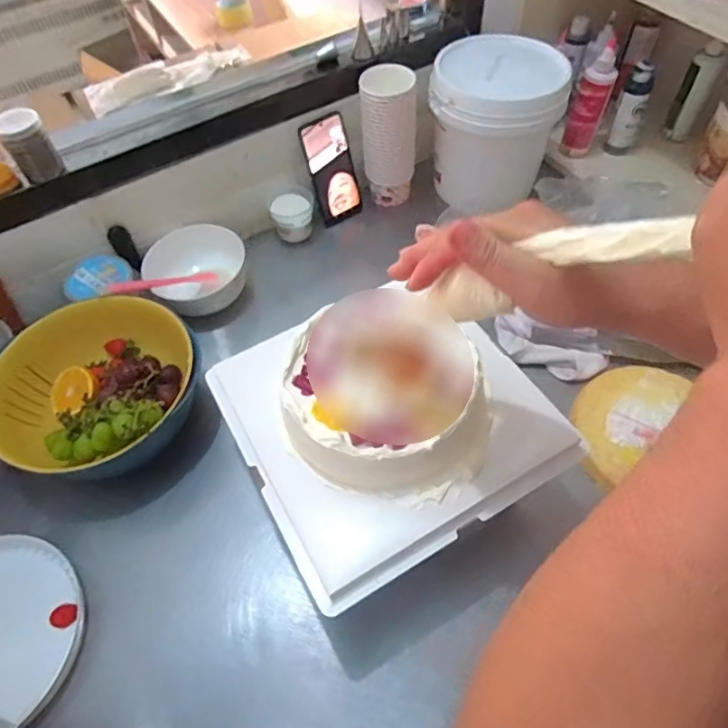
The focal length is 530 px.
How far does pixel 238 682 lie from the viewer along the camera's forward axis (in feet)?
1.790

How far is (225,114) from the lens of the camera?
75.4 cm

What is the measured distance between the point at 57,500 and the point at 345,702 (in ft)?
1.331

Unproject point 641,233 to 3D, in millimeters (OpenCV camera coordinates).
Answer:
(134, -63, 257)

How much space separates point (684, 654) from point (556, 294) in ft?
0.603

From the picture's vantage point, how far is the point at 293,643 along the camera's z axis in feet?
1.807

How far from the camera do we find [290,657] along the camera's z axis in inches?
21.53

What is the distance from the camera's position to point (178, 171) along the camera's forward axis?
0.782 meters

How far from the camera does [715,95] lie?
2.953 feet

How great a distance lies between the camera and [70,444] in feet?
2.054

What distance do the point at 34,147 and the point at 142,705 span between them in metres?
0.635

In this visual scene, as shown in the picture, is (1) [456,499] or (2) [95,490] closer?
(1) [456,499]

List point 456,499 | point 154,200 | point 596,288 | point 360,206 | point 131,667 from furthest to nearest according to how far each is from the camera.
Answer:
1. point 360,206
2. point 154,200
3. point 131,667
4. point 456,499
5. point 596,288

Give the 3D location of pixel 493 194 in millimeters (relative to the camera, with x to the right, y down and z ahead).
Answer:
(241, -315, 993)

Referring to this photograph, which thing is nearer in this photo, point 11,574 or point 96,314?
point 11,574

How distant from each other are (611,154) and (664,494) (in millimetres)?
945

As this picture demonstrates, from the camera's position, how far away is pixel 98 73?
2.266 meters

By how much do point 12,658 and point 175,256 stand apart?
532mm

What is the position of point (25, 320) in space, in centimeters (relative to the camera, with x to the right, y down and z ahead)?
(-47.8, -6.2, 75.6)

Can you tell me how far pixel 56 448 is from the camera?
62.2 cm

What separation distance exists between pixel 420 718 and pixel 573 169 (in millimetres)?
884

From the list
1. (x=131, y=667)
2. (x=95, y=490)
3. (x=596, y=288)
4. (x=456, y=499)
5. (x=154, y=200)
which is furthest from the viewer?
(x=154, y=200)

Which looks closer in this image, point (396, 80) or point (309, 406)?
point (309, 406)
